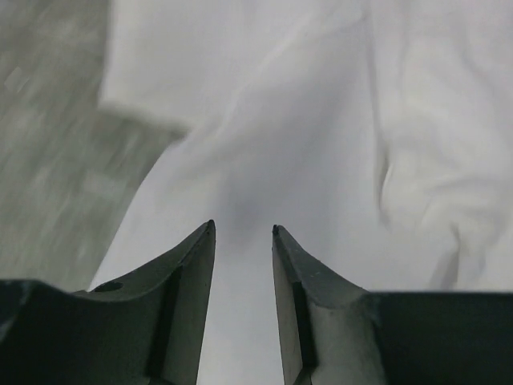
What is the lateral distance, with direction, from the gripper tips to the cloth near (348,122), in meters? No need to be exact. 0.08 meters to the right.
What is the projected distance from the fingertips to the cloth near (348,122) along the approach direction, in meters? No need to be exact. 0.11 meters.
